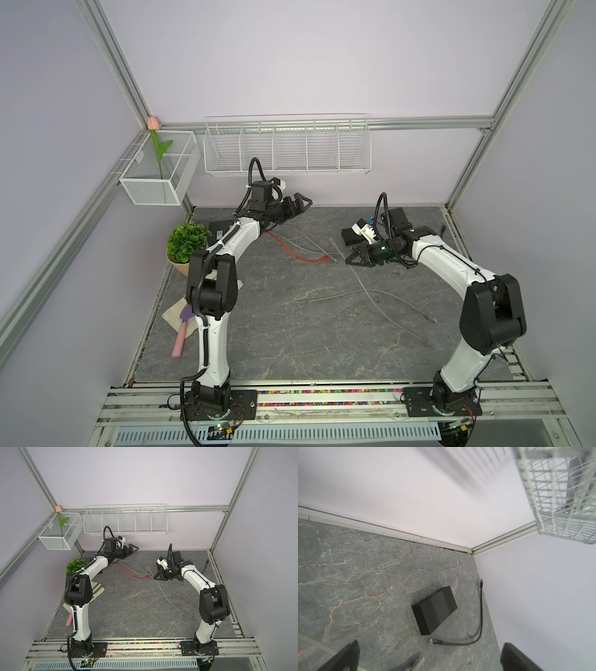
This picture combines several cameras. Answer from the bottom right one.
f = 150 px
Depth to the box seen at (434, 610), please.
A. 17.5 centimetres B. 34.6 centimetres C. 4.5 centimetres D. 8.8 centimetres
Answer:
B
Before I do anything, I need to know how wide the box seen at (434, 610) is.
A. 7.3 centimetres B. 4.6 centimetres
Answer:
A
